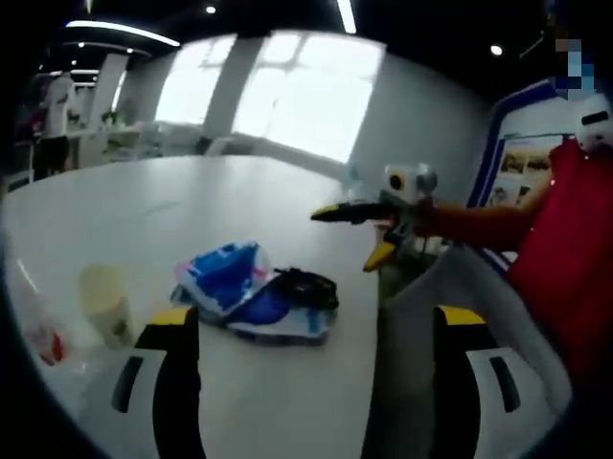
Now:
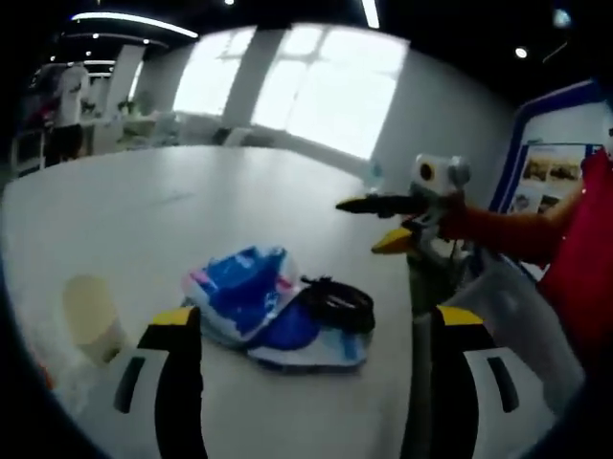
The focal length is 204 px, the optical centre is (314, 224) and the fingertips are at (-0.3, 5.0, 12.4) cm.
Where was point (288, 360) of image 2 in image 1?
[262, 330]
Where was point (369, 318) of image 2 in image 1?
[332, 299]
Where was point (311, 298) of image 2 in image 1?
[282, 284]
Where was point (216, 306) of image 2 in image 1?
[201, 287]
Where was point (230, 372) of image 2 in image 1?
[211, 343]
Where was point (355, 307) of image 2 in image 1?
[320, 290]
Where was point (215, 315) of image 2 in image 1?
[200, 294]
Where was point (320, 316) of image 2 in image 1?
[290, 298]
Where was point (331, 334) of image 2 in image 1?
[299, 311]
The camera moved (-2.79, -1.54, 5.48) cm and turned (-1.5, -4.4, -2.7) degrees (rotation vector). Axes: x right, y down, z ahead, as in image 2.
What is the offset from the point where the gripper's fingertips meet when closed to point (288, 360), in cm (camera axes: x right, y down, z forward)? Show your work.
In image 1: (262, 330)
Lens distortion: too large to triangulate
Estimated depth: about 17.3 cm
Right of the camera: about -2.7 cm
Down from the camera: about 13.9 cm
Offset = (right, down, depth) - fingertips = (-2.7, 13.9, 17.3) - (-0.3, 5.0, 12.4) = (-2.4, 8.9, 4.9) cm
Is that point where the fingertips would close? no
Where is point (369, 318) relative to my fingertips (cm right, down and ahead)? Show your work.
In image 1: (332, 299)
Lens distortion: too large to triangulate
Estimated depth: about 24.2 cm
Right of the camera: about 7.2 cm
Down from the camera: about 12.5 cm
Offset = (right, down, depth) - fingertips = (7.2, 12.5, 24.2) - (-0.3, 5.0, 12.4) = (7.5, 7.5, 11.8) cm
Is that point where the fingertips would close? no
